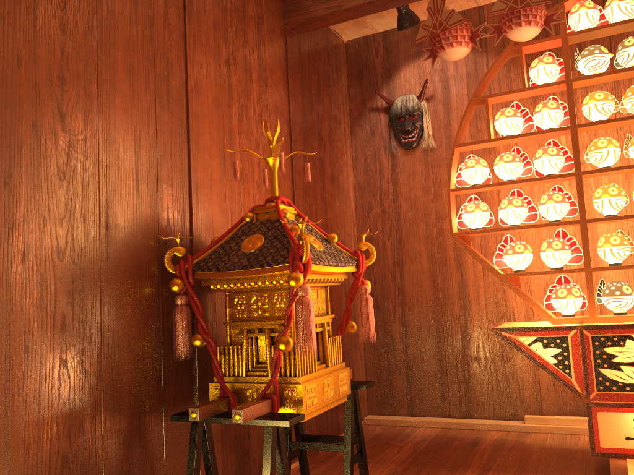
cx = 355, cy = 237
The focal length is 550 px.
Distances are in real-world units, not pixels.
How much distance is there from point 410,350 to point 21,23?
2.62 m

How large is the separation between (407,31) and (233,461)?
9.03ft

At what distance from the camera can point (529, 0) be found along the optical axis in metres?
2.35

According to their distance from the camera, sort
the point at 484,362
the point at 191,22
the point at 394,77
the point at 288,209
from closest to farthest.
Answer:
the point at 288,209 < the point at 191,22 < the point at 484,362 < the point at 394,77

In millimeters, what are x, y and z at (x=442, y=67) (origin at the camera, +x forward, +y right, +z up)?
(3456, 550, 1073)

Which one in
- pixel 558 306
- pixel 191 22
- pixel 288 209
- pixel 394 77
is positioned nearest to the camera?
pixel 288 209

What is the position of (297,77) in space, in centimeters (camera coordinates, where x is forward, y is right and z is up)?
(304, -32, 89)

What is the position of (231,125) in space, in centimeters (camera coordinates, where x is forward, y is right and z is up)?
(243, -55, 50)

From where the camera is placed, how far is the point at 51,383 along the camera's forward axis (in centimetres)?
153

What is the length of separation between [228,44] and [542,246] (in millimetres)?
1718

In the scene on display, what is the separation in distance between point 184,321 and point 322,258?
1.75 ft

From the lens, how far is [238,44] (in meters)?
2.55

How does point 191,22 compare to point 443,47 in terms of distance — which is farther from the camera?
point 443,47

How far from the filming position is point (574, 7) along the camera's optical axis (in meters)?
2.57

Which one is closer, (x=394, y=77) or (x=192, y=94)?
(x=192, y=94)

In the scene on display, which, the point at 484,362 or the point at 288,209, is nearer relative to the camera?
the point at 288,209

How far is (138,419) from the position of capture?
1803mm

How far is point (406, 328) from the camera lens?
3436 mm

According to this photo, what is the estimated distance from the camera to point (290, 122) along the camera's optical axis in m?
2.92

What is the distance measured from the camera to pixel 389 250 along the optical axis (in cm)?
352

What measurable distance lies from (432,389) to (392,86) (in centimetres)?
195

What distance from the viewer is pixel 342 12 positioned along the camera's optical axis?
287 centimetres

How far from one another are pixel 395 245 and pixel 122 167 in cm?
198
